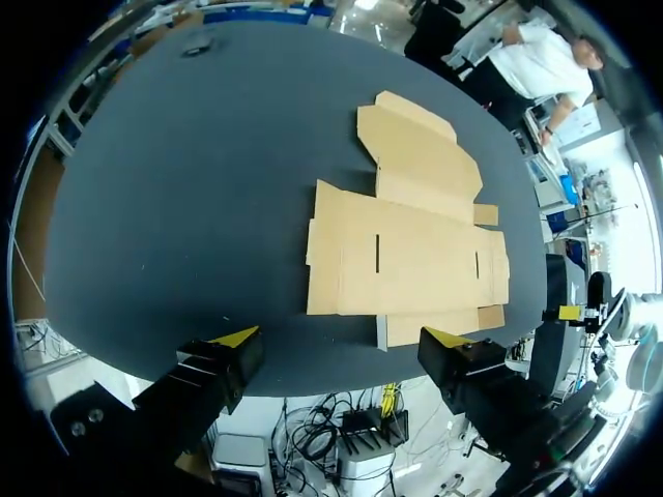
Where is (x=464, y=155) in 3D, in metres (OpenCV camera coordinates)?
(0.242, -0.196, 0.346)

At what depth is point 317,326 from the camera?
0.213 metres

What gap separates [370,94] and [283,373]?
420mm

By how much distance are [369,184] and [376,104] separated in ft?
0.549

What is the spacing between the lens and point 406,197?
0.908 feet

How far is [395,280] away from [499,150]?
54.2 centimetres

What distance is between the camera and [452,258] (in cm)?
29.2

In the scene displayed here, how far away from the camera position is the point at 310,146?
240 mm

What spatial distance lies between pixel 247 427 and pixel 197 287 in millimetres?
911

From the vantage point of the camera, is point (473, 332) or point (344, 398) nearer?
point (473, 332)

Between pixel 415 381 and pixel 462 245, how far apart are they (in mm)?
1103

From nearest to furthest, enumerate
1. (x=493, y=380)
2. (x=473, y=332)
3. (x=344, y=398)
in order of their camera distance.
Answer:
(x=493, y=380) → (x=473, y=332) → (x=344, y=398)

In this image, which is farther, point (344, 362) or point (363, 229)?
point (363, 229)

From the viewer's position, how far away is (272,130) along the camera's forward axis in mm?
227

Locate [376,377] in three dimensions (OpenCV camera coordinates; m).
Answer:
(0.042, 0.143, 0.227)

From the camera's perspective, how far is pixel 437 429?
1.084 metres

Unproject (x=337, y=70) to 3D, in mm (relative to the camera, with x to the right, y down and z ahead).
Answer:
(-7, -327, 282)

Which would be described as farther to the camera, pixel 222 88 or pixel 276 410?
pixel 276 410

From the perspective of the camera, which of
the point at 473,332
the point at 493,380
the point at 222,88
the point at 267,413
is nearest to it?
the point at 493,380

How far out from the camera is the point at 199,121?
0.194m

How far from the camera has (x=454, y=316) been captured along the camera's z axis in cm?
27.8

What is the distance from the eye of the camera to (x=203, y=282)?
0.180 m

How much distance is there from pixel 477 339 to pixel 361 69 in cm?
53.0
